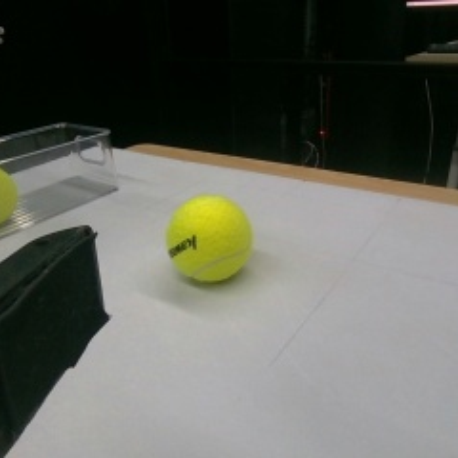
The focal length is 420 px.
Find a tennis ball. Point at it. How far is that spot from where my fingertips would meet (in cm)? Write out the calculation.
Where the fingertips would meet: pixel (301, 253), depth: about 11.2 cm
Tennis ball: pixel (208, 233), depth: about 29.0 cm
Forward = object depth - fingertip depth = 29.0 - 11.2 = 17.8 cm
Right of the fingertips: about -5.0 cm
Down from the fingertips: about -0.3 cm
Straight-line distance = sqrt(forward^2 + right^2 + down^2) = sqrt(17.8^2 + (-5.0)^2 + (-0.3)^2) = 18.5 cm
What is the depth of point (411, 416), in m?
0.209
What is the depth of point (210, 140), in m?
1.486
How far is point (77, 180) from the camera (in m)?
0.462
